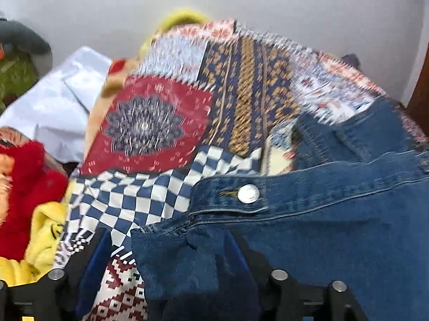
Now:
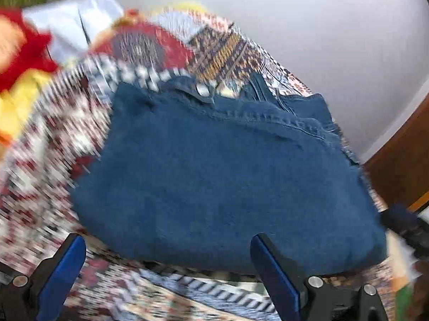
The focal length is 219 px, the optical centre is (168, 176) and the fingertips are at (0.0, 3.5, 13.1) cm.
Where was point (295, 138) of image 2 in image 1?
[378, 212]
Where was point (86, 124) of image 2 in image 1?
[119, 300]
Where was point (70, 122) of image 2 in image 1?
[103, 308]
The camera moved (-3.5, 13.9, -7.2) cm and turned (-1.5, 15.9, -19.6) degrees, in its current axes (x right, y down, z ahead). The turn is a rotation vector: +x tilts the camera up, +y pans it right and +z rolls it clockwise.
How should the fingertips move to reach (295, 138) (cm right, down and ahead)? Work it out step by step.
Match in image 1: (378, 212)
Lens distortion: too large to triangulate
Depth ≈ 26.2 cm
Right of the camera ≈ 17.5 cm
Down from the camera ≈ -5.3 cm
From the fingertips = (right, down, depth) − fingertips = (17.5, -5.3, 26.2) − (0.0, 3.5, 13.1) = (17.5, -8.8, 13.1) cm
Between the fingers? no
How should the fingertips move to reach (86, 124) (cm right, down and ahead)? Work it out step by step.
Match in image 1: (119, 300)
Lens distortion: too large to triangulate
Depth ≈ 22.7 cm
Right of the camera ≈ -9.1 cm
Down from the camera ≈ -5.8 cm
From the fingertips = (right, down, depth) − fingertips = (-9.1, -5.8, 22.7) − (0.0, 3.5, 13.1) = (-9.1, -9.3, 9.6) cm
Between the fingers? no
